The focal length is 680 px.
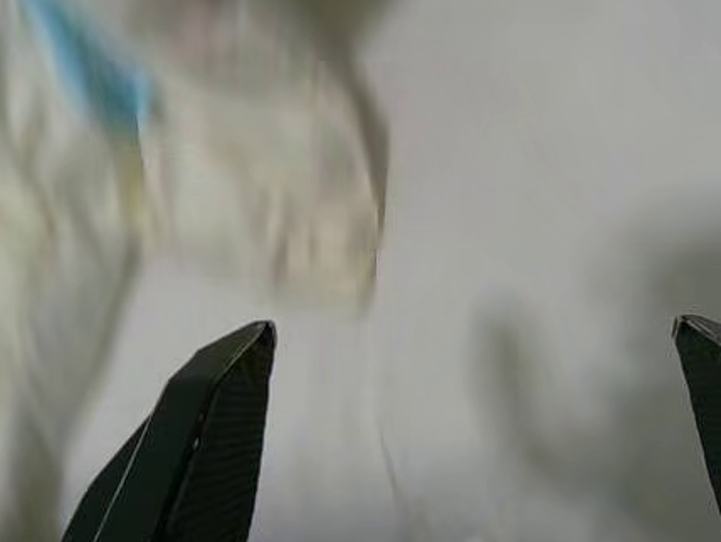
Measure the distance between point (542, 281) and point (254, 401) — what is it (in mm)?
190

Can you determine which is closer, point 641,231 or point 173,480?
point 173,480

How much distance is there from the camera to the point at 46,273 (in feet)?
1.016

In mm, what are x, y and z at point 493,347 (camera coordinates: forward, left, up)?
(275, -54, -31)

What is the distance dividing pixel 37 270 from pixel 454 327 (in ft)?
0.601

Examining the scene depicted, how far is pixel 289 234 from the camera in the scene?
29.4 centimetres

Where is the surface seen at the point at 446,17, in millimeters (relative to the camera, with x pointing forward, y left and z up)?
(296, -39, 113)

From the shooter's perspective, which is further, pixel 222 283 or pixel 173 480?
pixel 222 283

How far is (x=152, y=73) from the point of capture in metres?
0.278

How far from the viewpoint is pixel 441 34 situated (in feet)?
0.969

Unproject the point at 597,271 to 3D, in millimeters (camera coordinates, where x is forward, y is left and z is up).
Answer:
(262, -94, 0)

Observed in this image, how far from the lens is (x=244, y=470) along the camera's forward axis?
9.5 cm

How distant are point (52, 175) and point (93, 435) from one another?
11.5 cm

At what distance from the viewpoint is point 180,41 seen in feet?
0.873

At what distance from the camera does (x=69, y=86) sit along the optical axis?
0.924 feet

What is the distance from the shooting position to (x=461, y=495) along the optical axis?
318 millimetres

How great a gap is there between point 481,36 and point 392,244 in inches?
3.94

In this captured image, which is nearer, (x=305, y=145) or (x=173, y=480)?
(x=173, y=480)

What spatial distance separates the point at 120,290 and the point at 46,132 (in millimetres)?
74

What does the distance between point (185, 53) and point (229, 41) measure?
0.020m

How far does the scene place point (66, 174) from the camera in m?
0.303
